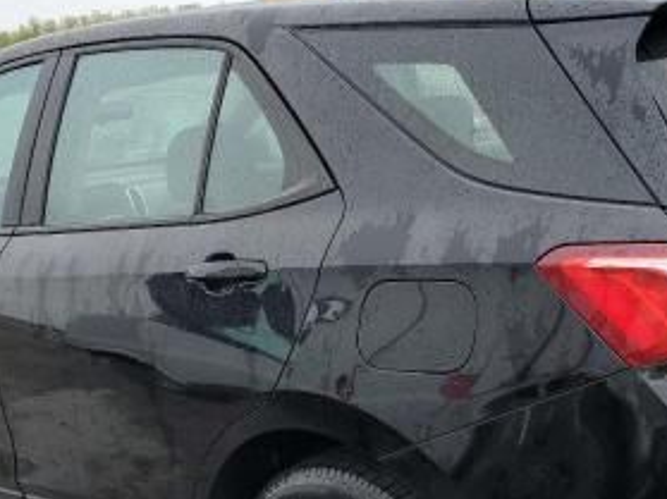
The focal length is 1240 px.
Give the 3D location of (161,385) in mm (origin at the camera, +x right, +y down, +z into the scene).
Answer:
(-401, 319, 2908)

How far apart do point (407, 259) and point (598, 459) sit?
0.54m

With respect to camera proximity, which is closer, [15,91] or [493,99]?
[493,99]

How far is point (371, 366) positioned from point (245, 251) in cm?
46

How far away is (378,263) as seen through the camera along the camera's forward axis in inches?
96.4

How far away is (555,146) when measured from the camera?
2301 millimetres

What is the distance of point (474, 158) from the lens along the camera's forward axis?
7.90 ft

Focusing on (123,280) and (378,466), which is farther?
(123,280)

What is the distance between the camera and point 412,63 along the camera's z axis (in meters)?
2.58

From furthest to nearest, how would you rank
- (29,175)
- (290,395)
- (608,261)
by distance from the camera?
(29,175) → (290,395) → (608,261)

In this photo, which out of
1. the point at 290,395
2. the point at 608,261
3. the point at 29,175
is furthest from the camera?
the point at 29,175

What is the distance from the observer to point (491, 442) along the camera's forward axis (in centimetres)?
226

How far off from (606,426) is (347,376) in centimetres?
56

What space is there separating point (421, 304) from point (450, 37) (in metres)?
0.56

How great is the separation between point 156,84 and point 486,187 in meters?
1.12

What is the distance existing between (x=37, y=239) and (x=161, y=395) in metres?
0.67

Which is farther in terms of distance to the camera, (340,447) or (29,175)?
(29,175)

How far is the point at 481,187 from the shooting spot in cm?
237

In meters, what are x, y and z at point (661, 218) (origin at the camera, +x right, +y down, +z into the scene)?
(0.57, -0.05, 2.16)

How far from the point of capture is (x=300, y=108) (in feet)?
8.94

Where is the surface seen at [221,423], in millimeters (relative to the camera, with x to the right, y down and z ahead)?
(-251, 391, 2769)

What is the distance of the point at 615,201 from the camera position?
7.22ft

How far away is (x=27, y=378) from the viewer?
3330mm
